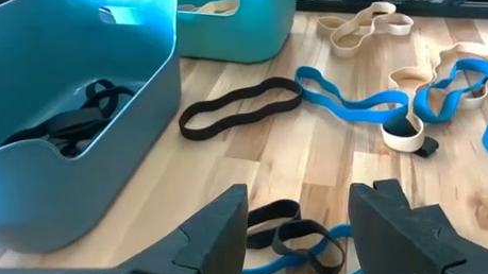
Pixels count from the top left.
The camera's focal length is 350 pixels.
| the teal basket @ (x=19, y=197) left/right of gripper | Left |
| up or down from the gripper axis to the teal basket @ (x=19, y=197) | Down |
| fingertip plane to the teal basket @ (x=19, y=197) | 3.6 inches |
